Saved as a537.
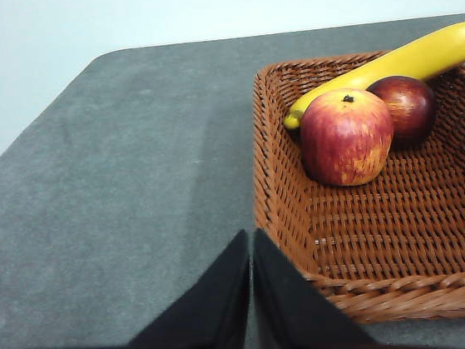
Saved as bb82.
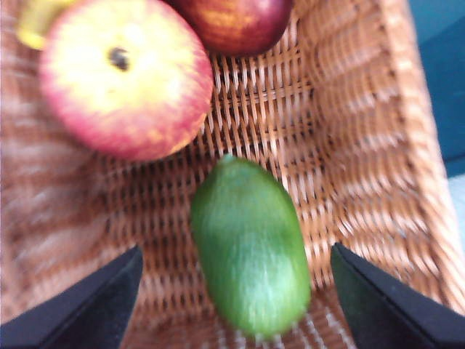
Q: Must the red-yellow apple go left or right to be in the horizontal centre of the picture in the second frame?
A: right
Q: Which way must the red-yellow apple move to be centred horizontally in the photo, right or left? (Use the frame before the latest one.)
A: left
